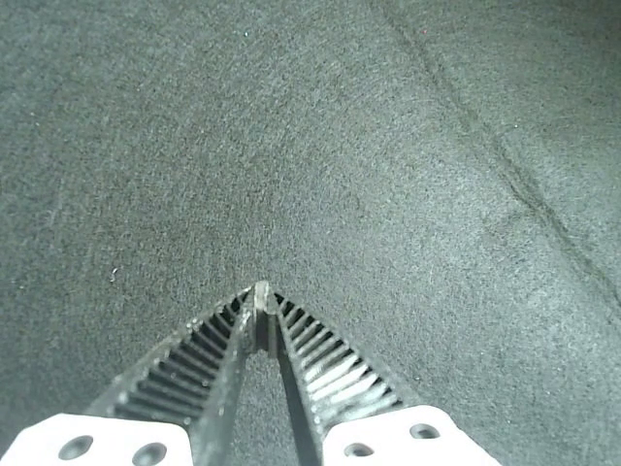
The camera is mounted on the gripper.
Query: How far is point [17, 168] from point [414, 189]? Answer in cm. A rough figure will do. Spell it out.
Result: Fifteen centimetres
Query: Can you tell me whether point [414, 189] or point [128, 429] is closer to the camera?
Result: Point [128, 429]
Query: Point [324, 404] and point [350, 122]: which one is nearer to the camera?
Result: Point [324, 404]
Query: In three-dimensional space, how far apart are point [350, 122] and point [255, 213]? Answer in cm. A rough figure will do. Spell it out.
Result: Six centimetres
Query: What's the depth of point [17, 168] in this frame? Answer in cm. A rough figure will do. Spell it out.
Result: Sixteen centimetres
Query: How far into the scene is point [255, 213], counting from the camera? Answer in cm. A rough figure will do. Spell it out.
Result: Seventeen centimetres
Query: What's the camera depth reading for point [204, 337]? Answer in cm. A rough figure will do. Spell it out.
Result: Ten centimetres
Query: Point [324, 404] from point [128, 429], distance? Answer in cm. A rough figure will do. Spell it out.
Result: Three centimetres
